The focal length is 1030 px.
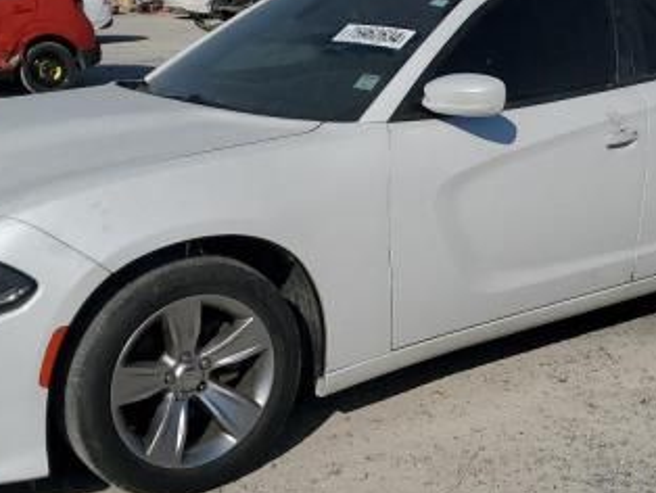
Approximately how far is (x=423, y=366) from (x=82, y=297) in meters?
1.70

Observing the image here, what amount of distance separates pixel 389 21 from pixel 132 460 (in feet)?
6.00

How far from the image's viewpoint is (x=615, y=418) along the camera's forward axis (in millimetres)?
3689

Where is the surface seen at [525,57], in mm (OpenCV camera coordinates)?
(732, -702, 3795)

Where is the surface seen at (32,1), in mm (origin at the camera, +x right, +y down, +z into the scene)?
(-3271, -2718, 11338)

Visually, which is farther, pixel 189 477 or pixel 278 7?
pixel 278 7

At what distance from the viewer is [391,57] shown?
11.8ft

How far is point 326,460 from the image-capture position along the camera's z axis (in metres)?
3.43

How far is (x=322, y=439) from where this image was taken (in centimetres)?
357

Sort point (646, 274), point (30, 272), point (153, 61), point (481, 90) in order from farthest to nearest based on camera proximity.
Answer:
1. point (153, 61)
2. point (646, 274)
3. point (481, 90)
4. point (30, 272)

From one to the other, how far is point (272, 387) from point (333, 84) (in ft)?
3.61

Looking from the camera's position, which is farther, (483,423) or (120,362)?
(483,423)

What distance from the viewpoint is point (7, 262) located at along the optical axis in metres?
2.77

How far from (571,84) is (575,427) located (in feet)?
4.14

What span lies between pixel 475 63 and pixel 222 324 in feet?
4.33

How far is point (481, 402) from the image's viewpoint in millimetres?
3810

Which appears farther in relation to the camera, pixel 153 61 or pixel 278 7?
pixel 153 61

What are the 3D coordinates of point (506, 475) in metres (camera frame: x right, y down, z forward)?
(0.57, 0.73, 3.33)

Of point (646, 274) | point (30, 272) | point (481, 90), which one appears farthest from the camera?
point (646, 274)

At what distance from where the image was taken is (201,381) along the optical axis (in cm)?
315

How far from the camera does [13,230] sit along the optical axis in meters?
2.80

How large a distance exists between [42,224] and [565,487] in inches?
69.9

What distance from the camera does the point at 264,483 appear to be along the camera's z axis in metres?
3.30
